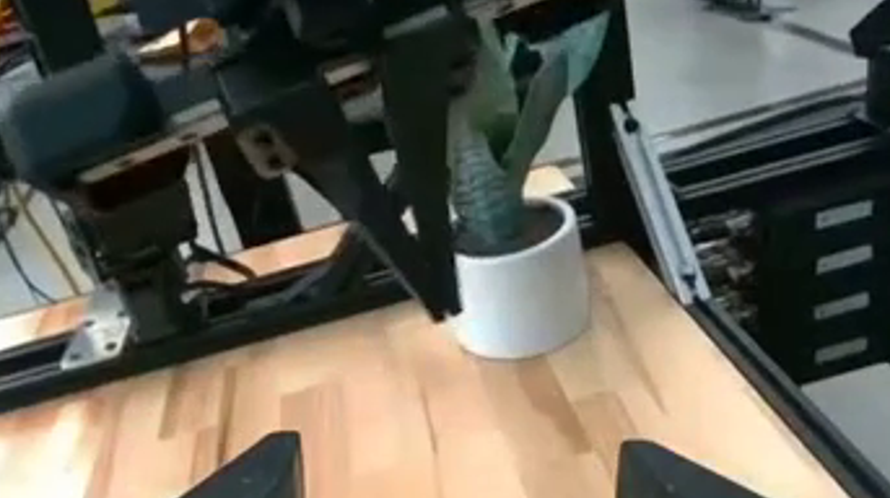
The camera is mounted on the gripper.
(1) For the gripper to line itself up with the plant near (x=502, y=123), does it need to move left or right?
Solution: Right
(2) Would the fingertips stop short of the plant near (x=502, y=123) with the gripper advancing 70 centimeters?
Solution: No
